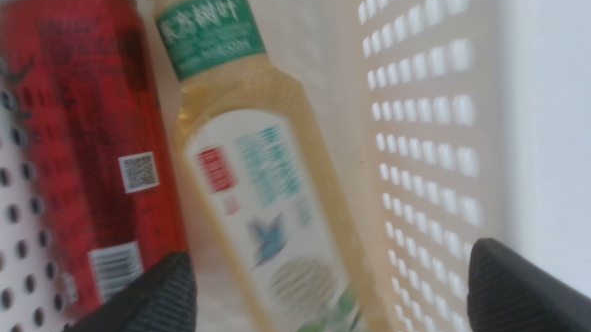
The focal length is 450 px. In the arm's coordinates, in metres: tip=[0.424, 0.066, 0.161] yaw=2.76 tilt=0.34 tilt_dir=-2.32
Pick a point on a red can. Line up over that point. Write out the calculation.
Red can: pixel (81, 156)
Going straight down, the gripper lands at: (311, 234)
Gap right in the image ~ -0.089 m
Gap up in the image ~ 0.034 m
Image right, in the arm's axes = (cos(yaw), sin(yaw)) = (cos(2.76), sin(2.76)) = (-0.928, 0.372)
Image up, in the arm's axes = (-sin(yaw), cos(yaw)) = (-0.372, -0.928)
Move = gap right * image right + gap up * image up = -0.089 * (-0.928, 0.372) + 0.034 * (-0.372, -0.928) = (0.070, -0.065) m
Target = tip + move = (0.424, 0.066) + (0.070, -0.065) = (0.494, 0.001) m
Distance to move = sqrt(0.070**2 + (-0.065)**2) = 0.096 m
Lined up before the move (within 0.02 m)? 0.096 >= 0.02, so no
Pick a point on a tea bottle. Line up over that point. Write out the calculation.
Tea bottle: pixel (259, 205)
Going straight down, the gripper lands at: (311, 234)
Gap right in the image ~ -0.020 m
Gap up in the image ~ 0.013 m
Image right, in the arm's axes = (cos(yaw), sin(yaw)) = (cos(2.76), sin(2.76)) = (-0.928, 0.372)
Image up, in the arm's axes = (-sin(yaw), cos(yaw)) = (-0.372, -0.928)
Move = gap right * image right + gap up * image up = -0.020 * (-0.928, 0.372) + 0.013 * (-0.372, -0.928) = (0.014, -0.020) m
Target = tip + move = (0.424, 0.066) + (0.014, -0.020) = (0.438, 0.046) m
Distance to move = sqrt(0.014**2 + (-0.020)**2) = 0.024 m
Lined up before the move (within 0.02 m)? 0.024 >= 0.02, so no
